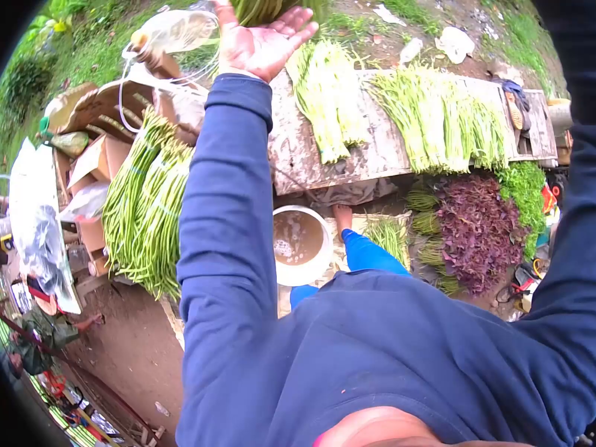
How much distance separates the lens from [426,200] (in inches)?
44.04

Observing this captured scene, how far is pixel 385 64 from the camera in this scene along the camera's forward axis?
109.8 centimetres

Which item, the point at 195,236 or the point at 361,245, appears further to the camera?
the point at 361,245

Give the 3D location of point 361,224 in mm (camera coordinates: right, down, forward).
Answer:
(357, 7, 1255)

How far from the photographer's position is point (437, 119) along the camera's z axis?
714 mm

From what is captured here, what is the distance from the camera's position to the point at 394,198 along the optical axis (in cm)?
125.2

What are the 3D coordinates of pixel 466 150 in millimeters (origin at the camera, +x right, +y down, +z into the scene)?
(738, -327, 775)

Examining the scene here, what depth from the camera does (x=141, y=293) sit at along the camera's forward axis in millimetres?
1273

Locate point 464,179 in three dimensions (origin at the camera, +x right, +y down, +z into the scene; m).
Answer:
(0.838, -0.227, 0.919)

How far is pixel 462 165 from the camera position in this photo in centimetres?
78.6

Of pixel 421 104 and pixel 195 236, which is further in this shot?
pixel 421 104

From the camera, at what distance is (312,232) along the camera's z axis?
3.609 ft

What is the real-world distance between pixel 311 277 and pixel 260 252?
0.862 meters

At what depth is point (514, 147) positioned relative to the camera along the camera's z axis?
81.5cm

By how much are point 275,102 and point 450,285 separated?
4.981 feet

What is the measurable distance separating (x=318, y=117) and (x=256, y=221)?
62.2 centimetres

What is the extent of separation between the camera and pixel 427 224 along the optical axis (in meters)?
1.151

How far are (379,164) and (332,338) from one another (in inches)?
31.67

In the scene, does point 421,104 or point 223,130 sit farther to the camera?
point 421,104

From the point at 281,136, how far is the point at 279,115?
8.1cm

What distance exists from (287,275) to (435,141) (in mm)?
906
